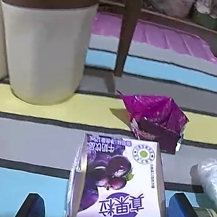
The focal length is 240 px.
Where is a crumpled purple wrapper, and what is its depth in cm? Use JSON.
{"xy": [156, 115], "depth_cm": 18.5}
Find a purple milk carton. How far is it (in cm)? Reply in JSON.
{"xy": [117, 197], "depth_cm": 12.6}
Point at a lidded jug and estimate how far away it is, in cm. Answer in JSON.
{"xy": [49, 26], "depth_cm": 16.2}
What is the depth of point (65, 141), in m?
0.20
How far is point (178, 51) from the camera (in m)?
0.84
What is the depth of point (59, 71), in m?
0.20
